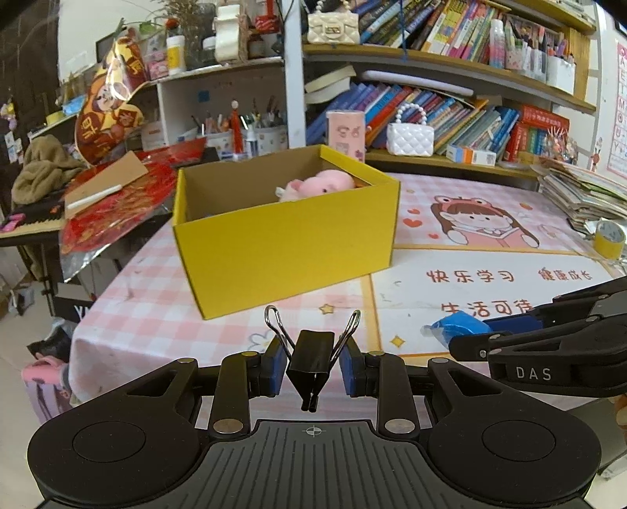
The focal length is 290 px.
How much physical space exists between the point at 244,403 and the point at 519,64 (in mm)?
891

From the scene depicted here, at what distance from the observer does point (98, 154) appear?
667mm

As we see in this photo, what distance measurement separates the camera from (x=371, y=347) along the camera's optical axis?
27.0cm

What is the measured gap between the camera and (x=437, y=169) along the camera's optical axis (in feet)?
2.419

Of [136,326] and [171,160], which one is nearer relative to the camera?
[136,326]

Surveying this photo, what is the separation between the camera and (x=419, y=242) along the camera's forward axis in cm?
42.1

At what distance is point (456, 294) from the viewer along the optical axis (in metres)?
0.325

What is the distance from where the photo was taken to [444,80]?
0.655m

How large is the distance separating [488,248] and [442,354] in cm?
24.4

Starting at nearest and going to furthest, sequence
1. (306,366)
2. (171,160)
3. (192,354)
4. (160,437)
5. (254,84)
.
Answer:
(160,437) < (306,366) < (192,354) < (171,160) < (254,84)

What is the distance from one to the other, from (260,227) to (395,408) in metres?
0.223

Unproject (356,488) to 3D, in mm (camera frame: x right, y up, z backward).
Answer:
(7, -40, -42)

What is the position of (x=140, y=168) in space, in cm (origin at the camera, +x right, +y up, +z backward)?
(-46.1, 26.7, -63.6)

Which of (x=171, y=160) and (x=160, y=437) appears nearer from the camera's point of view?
(x=160, y=437)

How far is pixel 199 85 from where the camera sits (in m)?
0.839

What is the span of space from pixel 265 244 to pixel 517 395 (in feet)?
0.810

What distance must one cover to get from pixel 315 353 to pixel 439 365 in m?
0.055

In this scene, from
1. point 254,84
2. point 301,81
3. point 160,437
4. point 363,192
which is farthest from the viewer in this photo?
point 254,84

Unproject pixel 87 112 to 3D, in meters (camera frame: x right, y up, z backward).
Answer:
(-0.677, 0.468, -0.574)

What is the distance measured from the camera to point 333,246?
12.31 inches

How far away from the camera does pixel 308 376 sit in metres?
0.116

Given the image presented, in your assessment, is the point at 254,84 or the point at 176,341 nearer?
the point at 176,341

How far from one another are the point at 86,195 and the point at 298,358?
79.5 centimetres
